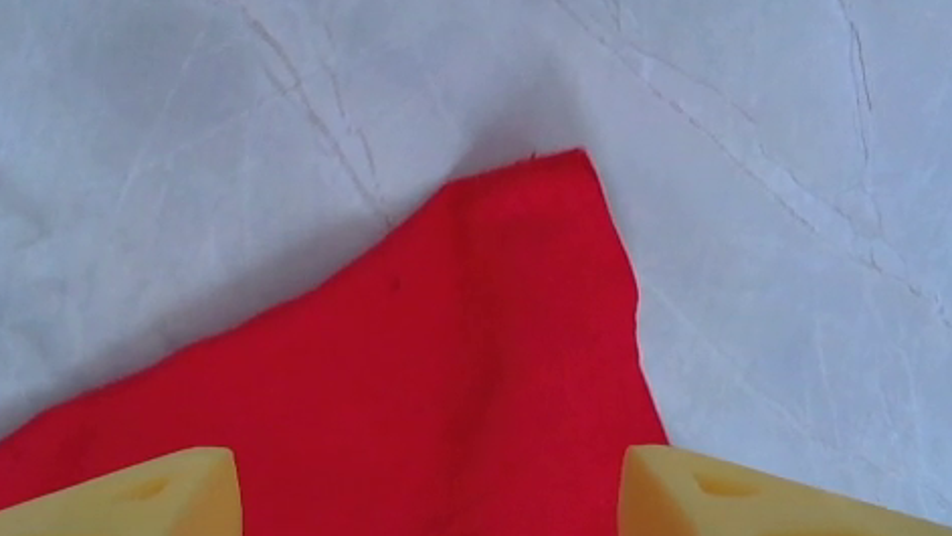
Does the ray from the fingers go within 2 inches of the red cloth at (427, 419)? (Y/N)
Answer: Y
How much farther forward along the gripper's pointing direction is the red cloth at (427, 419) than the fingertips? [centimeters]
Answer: approx. 4.9 centimeters
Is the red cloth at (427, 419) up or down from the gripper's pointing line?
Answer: down
